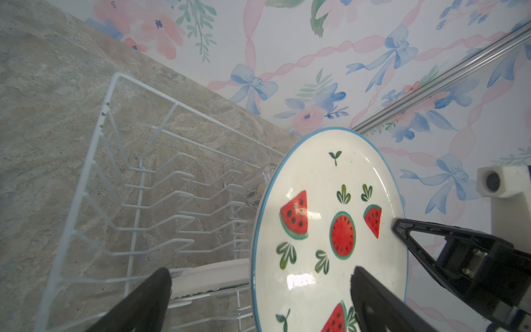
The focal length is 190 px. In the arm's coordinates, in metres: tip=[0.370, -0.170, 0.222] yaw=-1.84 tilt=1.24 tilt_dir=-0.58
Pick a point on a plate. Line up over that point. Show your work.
Plate: pixel (330, 205)
Going straight down, the gripper lands at: (137, 305)
Offset right in the image ≈ 0.075 m
Offset up in the image ≈ 0.059 m
Image right, in the arm's axes = (cos(yaw), sin(yaw)) = (cos(-1.84), sin(-1.84)) = (-0.266, -0.964)
Image up, in the arm's axes = (-sin(yaw), cos(yaw)) = (0.964, -0.266)
Move = offset right * image right + offset up * image up = 0.075 * (-0.266, -0.964) + 0.059 * (0.964, -0.266) = (0.037, -0.088) m
Target = tip + move = (0.370, -0.170) + (0.037, -0.088) = (0.407, -0.258) m
Length of the move = sqrt(0.037^2 + (-0.088)^2) = 0.095 m
Already lined up (within 0.02 m)? 0.095 >= 0.02, so no
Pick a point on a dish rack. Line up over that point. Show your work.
Dish rack: pixel (135, 168)
Going straight down, the gripper lands at: (137, 305)
Offset right in the image ≈ -0.061 m
Offset up in the image ≈ 0.144 m
Image right, in the arm's axes = (cos(yaw), sin(yaw)) = (cos(-1.84), sin(-1.84)) = (-0.266, -0.964)
Image up, in the arm's axes = (-sin(yaw), cos(yaw)) = (0.964, -0.266)
Move = offset right * image right + offset up * image up = -0.061 * (-0.266, -0.964) + 0.144 * (0.964, -0.266) = (0.155, 0.020) m
Target = tip + move = (0.370, -0.170) + (0.155, 0.020) = (0.525, -0.150) m
Length of the move = sqrt(0.155^2 + 0.020^2) = 0.156 m
Already lined up (within 0.02 m)? 0.156 >= 0.02, so no
